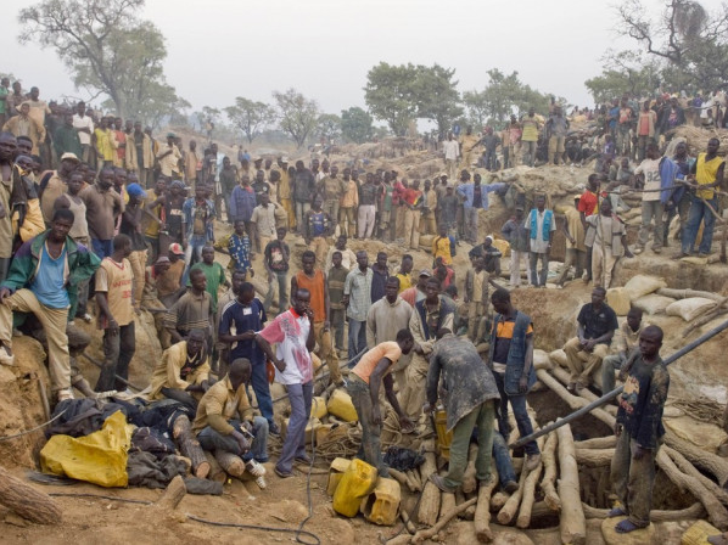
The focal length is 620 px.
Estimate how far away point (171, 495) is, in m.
5.312
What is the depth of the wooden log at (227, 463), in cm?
611.7
